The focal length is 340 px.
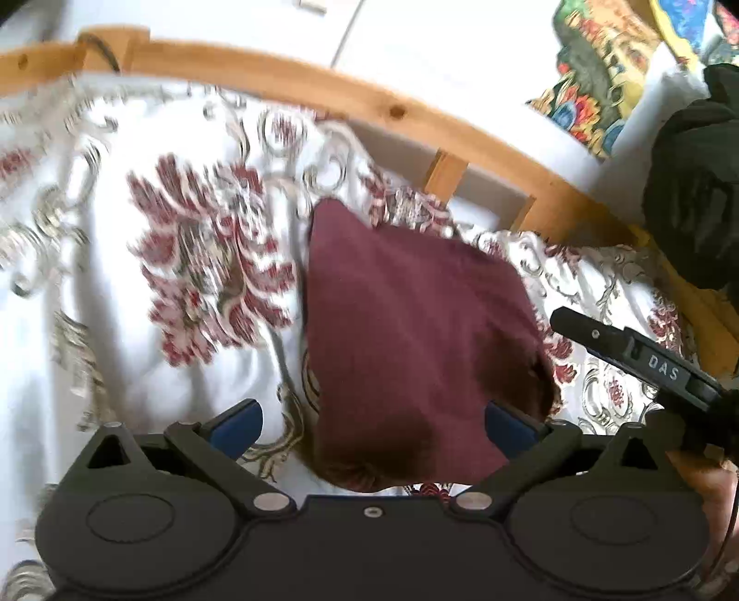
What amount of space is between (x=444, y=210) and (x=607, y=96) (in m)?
0.435

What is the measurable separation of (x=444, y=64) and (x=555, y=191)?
27.6 cm

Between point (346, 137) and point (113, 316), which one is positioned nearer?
point (113, 316)

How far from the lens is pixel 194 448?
3.05 inches

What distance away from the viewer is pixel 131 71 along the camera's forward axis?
27.4 centimetres

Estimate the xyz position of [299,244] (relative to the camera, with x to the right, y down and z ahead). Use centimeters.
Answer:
(-7.1, -6.9, 31.9)

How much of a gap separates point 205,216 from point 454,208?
1.319 ft

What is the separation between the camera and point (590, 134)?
498mm

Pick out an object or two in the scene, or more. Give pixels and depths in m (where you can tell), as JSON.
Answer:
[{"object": "wooden bed rail", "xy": [324, 93], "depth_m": 0.371}, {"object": "small maroon garment", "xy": [407, 333]}]

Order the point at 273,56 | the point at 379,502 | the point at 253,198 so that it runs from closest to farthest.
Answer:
the point at 379,502 → the point at 253,198 → the point at 273,56

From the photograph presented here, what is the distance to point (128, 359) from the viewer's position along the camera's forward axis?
5.99 inches

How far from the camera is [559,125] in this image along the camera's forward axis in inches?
19.15

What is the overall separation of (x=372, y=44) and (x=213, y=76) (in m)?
0.227

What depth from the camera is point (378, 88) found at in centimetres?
37.8

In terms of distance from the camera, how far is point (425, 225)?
441 millimetres

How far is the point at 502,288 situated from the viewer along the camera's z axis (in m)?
0.318

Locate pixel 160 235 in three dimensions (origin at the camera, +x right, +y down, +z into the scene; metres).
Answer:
(-0.137, -0.053, 0.187)

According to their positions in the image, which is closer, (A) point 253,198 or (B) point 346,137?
(A) point 253,198
